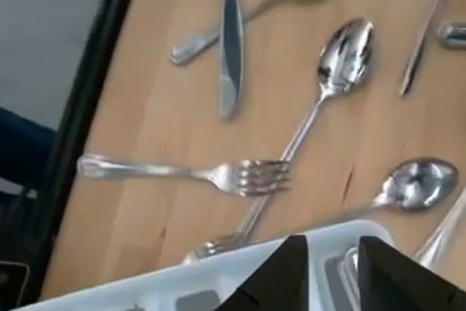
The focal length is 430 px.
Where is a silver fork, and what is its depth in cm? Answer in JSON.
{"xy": [248, 179], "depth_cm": 34.4}
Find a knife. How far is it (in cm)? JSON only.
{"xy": [231, 67], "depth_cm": 36.6}
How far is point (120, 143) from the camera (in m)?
0.37
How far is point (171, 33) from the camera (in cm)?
38.6
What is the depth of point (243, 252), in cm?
28.6
